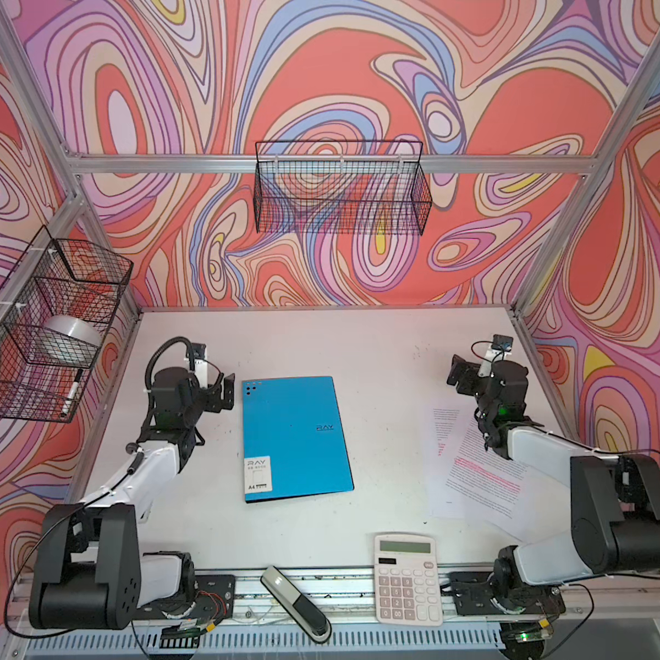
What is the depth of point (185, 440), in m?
0.66
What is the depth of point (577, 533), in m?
0.49
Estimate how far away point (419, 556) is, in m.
0.77
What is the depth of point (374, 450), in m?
0.94
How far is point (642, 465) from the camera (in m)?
0.48
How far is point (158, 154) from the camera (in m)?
0.92
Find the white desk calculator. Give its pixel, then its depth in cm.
(408, 587), 74.1 cm
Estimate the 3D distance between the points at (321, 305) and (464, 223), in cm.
46.9
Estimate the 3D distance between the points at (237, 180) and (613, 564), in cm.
98.1
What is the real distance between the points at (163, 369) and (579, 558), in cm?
66.4
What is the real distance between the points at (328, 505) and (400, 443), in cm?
21.9
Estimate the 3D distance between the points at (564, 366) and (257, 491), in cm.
85.2
